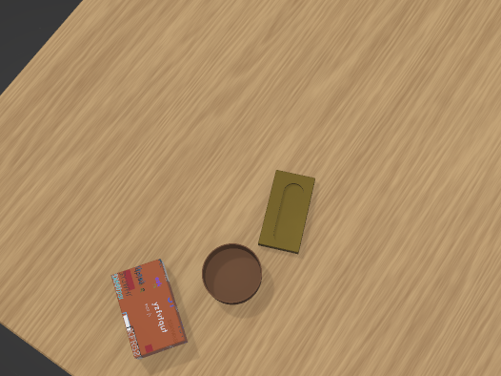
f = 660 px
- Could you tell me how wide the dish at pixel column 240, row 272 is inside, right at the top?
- 2.5 in
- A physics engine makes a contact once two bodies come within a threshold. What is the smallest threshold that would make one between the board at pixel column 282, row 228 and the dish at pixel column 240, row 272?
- 0.5 in
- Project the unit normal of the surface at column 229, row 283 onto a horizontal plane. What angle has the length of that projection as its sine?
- 0 deg
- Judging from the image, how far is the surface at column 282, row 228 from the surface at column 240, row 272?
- 2.7 in
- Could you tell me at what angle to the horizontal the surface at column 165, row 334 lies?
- 0 deg
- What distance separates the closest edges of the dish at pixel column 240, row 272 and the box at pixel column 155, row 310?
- 1.4 in
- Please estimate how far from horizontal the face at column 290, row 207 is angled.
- 0 deg
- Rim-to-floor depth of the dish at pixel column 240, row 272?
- 0.7 in
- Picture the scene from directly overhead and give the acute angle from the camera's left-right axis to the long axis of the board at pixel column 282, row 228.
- 76 deg
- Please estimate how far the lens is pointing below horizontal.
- 71 deg
